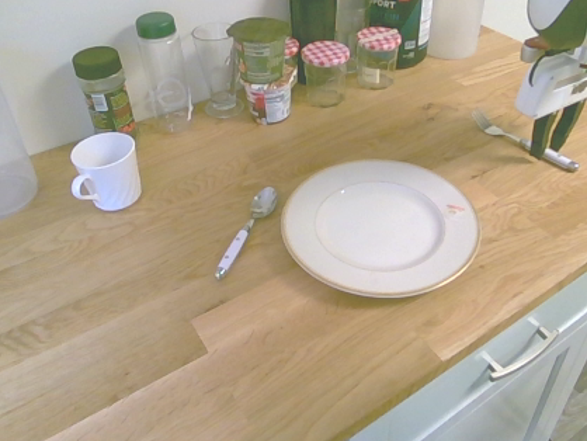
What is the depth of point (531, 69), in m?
0.709
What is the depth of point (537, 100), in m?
0.724
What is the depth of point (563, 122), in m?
0.844
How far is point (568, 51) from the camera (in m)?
0.723
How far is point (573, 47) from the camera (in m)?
0.615
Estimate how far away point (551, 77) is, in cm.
71.2
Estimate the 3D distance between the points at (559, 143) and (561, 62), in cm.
18.3
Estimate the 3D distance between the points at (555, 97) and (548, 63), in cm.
5.4
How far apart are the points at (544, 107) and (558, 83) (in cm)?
3.6
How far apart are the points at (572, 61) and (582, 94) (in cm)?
7.9
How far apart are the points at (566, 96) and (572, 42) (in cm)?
17.5
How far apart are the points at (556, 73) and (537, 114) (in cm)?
5.9
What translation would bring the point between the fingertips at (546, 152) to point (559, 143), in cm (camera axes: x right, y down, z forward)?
2.2, -1.3, 0.5
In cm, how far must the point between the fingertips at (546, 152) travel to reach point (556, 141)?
2.7
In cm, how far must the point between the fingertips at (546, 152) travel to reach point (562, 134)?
3.6
